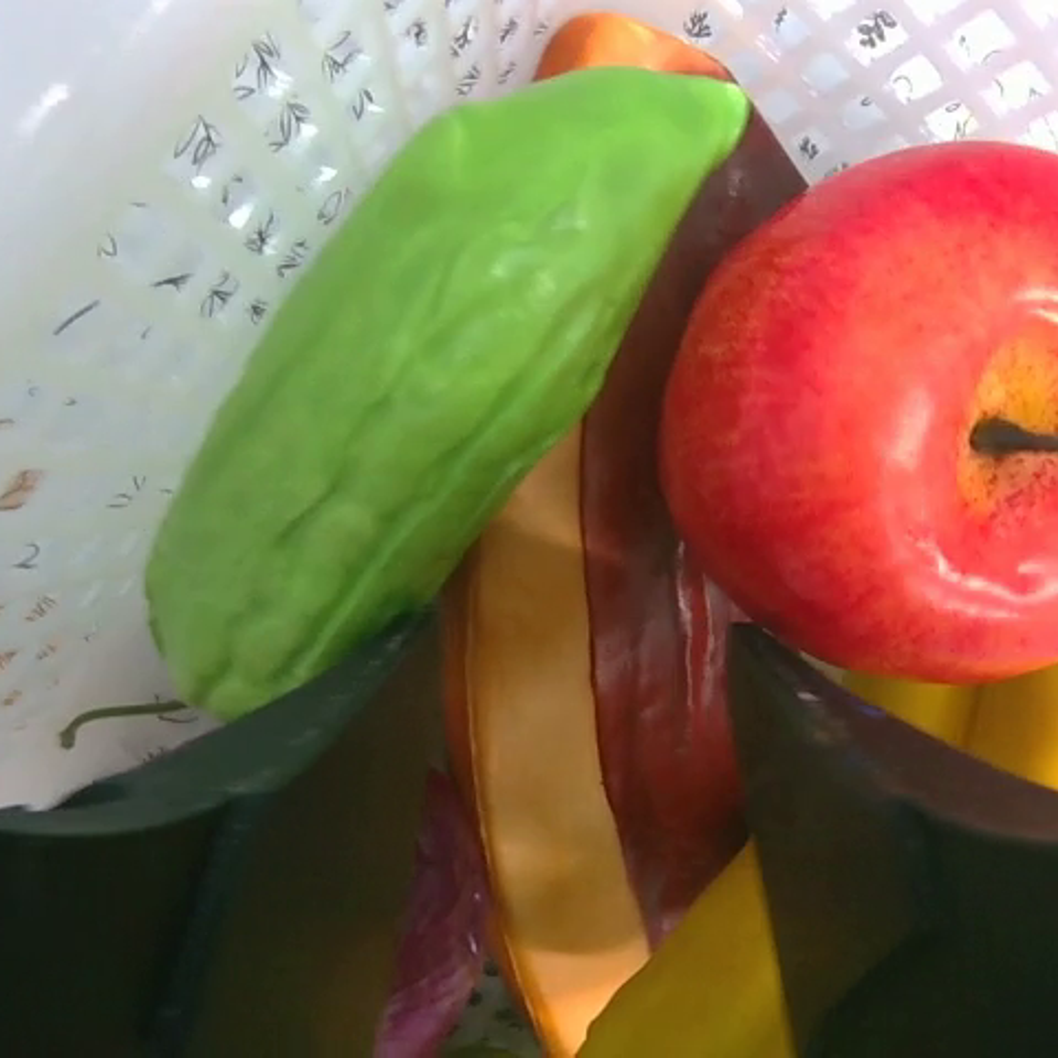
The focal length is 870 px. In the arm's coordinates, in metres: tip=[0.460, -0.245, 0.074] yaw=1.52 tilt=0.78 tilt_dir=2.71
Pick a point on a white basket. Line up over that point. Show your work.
White basket: at (126, 170)
Going straight down, the gripper lands at: (578, 641)
Offset right in the image ≈ -0.070 m
Offset up in the image ≈ 0.082 m
Image right, in the arm's axes = (cos(yaw), sin(yaw)) = (cos(1.52), sin(1.52)) = (0.051, 0.999)
Image up, in the arm's axes = (-sin(yaw), cos(yaw)) = (-0.999, 0.051)
Move = offset right · image right + offset up · image up = -0.070 · (0.051, 0.999) + 0.082 · (-0.999, 0.051) = (-0.085, -0.066) m
Goal = tip + move = (0.460, -0.245) + (-0.085, -0.066) = (0.375, -0.311) m
Length of the move = √((-0.085)² + (-0.066)²) = 0.108 m
Already lined up (within 0.02 m)? 0.108 ≥ 0.02, so no
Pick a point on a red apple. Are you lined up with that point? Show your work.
Red apple: at (944, 406)
Going straight down, the gripper lands at: (578, 641)
Offset right in the image ≈ 0.029 m
Offset up in the image ≈ 0.042 m
Image right, in the arm's axes = (cos(yaw), sin(yaw)) = (cos(1.52), sin(1.52)) = (0.051, 0.999)
Image up, in the arm's axes = (-sin(yaw), cos(yaw)) = (-0.999, 0.051)
Move = offset right · image right + offset up · image up = 0.029 · (0.051, 0.999) + 0.042 · (-0.999, 0.051) = (-0.040, 0.031) m
Goal = tip + move = (0.460, -0.245) + (-0.040, 0.031) = (0.420, -0.214) m
Length of the move = √((-0.040)² + 0.031²) = 0.051 m
Lined up (within 0.02 m)? 0.051 ≥ 0.02, so no
